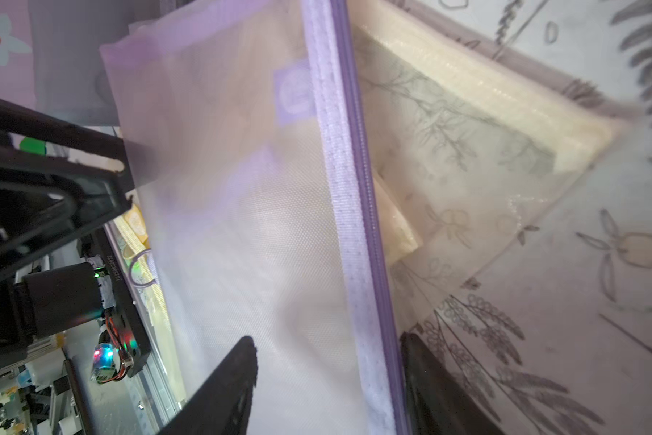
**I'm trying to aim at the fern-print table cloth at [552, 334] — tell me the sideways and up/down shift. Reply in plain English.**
Go 6.7 cm right and 2.5 cm up.

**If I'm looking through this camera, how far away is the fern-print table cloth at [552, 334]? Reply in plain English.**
The fern-print table cloth at [552, 334] sits about 7.3 cm away.

